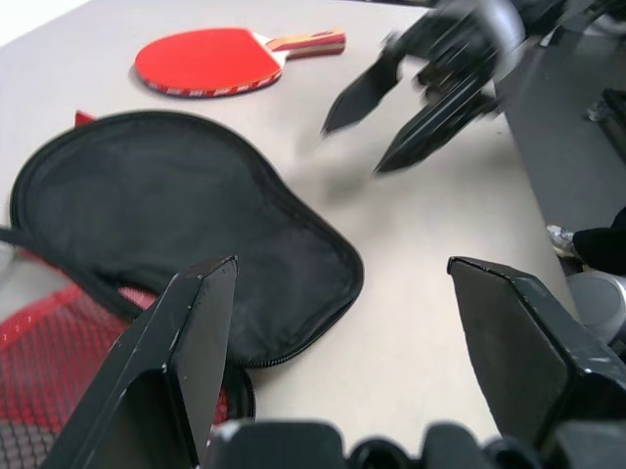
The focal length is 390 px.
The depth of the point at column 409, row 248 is 26.8 centimeters.
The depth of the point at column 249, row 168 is 31.2 centimeters.
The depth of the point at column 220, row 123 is 37.4 centimeters.
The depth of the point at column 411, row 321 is 23.0 centimeters.
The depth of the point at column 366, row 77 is 28.3 centimeters.
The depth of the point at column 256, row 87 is 42.0 centimeters.
